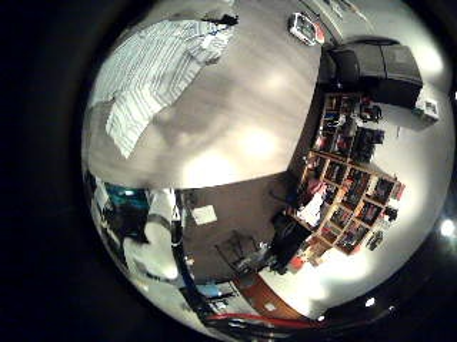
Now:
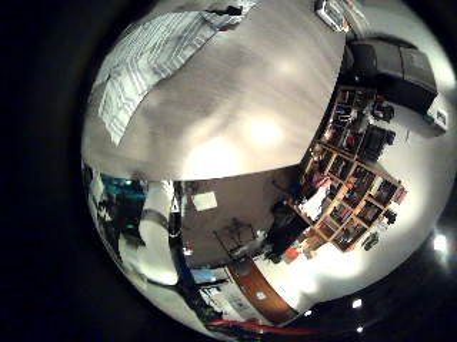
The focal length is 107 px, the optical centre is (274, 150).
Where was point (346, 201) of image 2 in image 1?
[345, 204]
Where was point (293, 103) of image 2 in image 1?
[273, 118]
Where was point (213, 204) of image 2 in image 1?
[212, 217]
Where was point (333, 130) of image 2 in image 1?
[324, 137]
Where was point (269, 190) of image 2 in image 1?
[267, 201]
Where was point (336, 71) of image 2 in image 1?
[313, 83]
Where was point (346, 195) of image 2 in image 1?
[344, 199]
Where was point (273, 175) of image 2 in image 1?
[269, 186]
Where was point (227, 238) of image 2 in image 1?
[230, 251]
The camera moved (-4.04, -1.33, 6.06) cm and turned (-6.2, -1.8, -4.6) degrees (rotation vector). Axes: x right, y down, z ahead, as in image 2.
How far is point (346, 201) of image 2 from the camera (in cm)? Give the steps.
Match in image 1: (345, 204)
Lens distortion: too large to triangulate
Depth ≈ 148.0 cm
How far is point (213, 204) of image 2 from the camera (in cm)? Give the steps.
Match in image 1: (212, 217)
Lens distortion: too large to triangulate
Depth ≈ 120.5 cm
